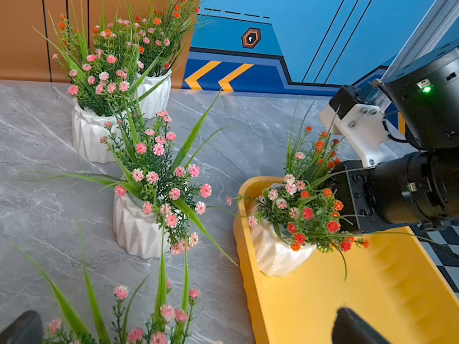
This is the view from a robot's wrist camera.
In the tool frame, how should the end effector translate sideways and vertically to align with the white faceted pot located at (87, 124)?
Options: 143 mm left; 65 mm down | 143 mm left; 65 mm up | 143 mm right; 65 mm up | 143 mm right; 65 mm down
143 mm left; 65 mm down
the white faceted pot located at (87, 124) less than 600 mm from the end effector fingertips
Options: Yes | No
Yes
